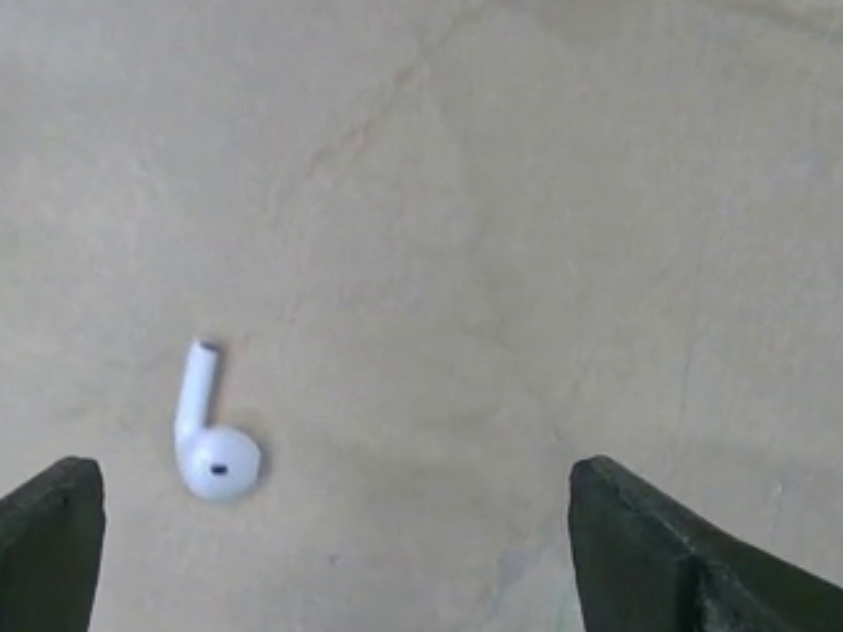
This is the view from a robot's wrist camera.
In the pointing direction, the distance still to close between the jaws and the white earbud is 3 cm.
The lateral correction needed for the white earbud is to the left.
